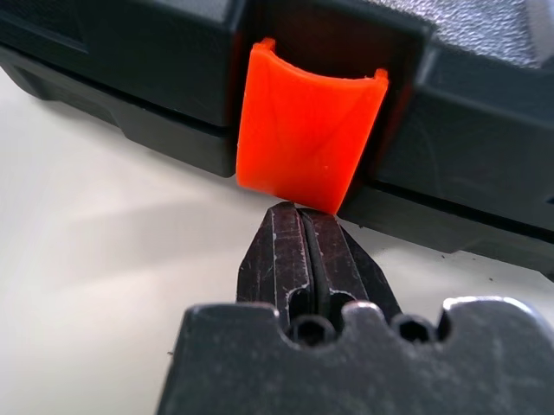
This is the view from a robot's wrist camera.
distance from the little latch at [309, 130] to the spot at [402, 251]: 55 millimetres.
farthest of the spot at [46, 114] and the spot at [181, 87]: The spot at [46, 114].
the little latch at [309, 130] z-depth: 70 millimetres.
true distance the spot at [46, 114] to the spot at [447, 234]: 138 millimetres.
more distant: the spot at [116, 35] or the spot at [402, 251]: The spot at [402, 251].
the spot at [217, 107] z distance from camera: 73 millimetres.
Euclidean the spot at [359, 217]–the spot at [181, 87]: 57 millimetres.
